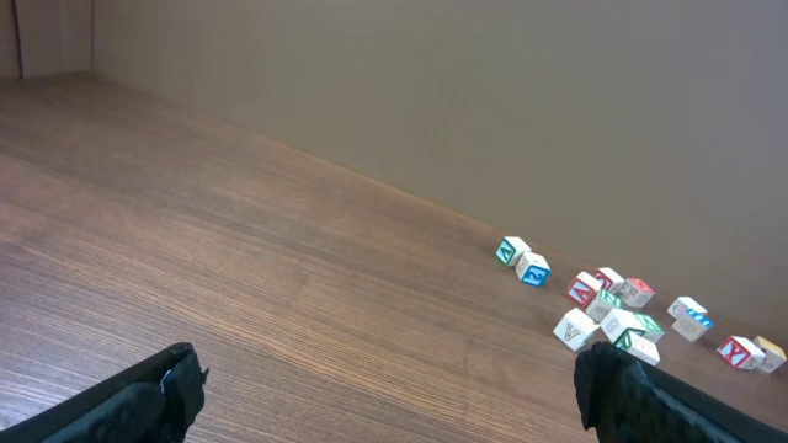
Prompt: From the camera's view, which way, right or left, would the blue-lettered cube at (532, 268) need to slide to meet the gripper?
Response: left

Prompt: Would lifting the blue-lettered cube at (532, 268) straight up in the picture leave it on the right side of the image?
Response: yes

